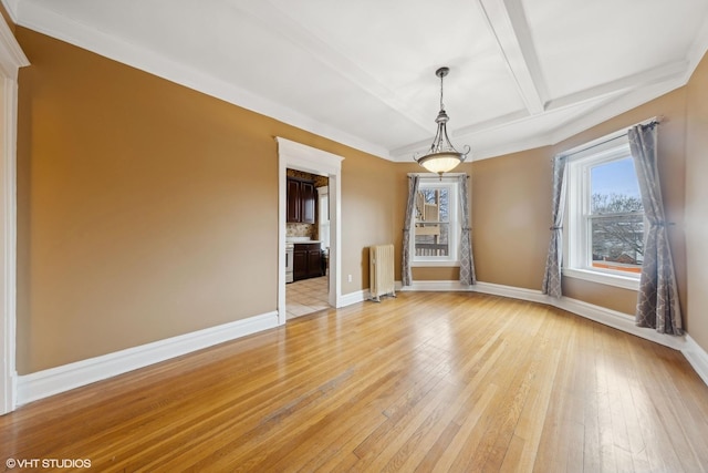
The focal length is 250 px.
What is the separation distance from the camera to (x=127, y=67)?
211cm

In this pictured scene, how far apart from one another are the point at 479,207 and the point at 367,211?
2190 millimetres

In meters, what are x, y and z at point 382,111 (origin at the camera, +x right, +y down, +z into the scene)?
(0.37, -1.63, 3.22)

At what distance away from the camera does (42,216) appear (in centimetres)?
177

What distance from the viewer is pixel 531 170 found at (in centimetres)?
412

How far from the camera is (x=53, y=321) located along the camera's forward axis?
1813 millimetres

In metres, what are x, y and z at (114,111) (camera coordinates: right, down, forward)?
(-1.99, -1.04, 2.05)

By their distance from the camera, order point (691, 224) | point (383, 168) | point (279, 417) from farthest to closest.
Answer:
point (383, 168) > point (691, 224) > point (279, 417)

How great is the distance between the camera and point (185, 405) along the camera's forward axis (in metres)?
1.70

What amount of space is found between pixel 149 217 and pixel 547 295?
5.28 metres

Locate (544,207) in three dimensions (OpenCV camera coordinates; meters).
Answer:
(3.07, -0.46, 3.97)

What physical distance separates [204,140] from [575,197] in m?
4.95

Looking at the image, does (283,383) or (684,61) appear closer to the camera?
(283,383)

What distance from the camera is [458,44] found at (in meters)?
2.10

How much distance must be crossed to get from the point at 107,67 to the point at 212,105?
0.78m

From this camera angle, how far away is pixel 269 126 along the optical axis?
3.02 meters

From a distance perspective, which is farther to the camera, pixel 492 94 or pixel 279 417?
pixel 492 94

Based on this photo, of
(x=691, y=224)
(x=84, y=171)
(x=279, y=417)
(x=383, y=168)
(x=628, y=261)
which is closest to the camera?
(x=279, y=417)

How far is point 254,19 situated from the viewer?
184 centimetres

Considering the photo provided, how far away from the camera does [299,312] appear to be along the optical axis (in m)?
3.61

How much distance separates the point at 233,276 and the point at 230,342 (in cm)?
70

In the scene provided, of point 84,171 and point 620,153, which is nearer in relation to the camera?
point 84,171

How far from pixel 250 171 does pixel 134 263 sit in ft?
4.63
